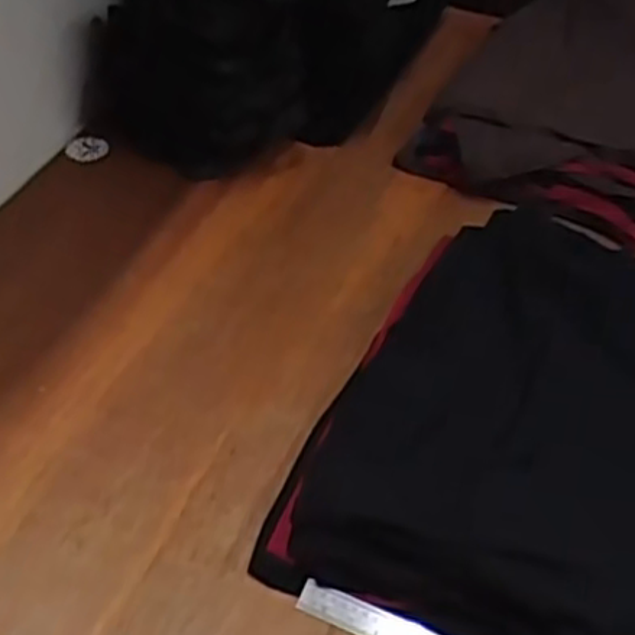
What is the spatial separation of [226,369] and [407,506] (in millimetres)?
254

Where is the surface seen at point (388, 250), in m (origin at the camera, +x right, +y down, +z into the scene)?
(0.089, -0.084, 1.140)

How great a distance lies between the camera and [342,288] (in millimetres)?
1098

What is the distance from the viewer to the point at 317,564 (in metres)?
0.795

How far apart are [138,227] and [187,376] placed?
246mm

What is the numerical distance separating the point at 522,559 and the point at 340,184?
25.39 inches

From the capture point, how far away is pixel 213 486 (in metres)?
0.869

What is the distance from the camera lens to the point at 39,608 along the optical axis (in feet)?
2.555

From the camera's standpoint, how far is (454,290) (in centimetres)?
106.5

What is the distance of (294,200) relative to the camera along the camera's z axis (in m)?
1.194

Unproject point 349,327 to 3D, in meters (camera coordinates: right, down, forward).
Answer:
(0.038, 0.012, 1.067)

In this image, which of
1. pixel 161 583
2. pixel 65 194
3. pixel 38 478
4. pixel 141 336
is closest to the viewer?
pixel 161 583

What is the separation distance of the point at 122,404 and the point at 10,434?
115mm

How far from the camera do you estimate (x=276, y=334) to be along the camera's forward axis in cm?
102.9

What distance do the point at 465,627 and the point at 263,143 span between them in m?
0.712

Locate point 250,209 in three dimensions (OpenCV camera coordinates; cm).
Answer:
(-8.6, -14.0, 117.6)

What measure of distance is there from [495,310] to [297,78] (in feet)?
1.266

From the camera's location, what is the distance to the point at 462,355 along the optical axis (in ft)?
3.376

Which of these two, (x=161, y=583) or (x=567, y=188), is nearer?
(x=161, y=583)

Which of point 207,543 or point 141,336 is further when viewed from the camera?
point 141,336

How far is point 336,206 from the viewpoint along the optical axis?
121.1 cm

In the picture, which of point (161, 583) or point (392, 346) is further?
point (392, 346)

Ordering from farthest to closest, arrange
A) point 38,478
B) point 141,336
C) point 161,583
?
point 141,336
point 38,478
point 161,583
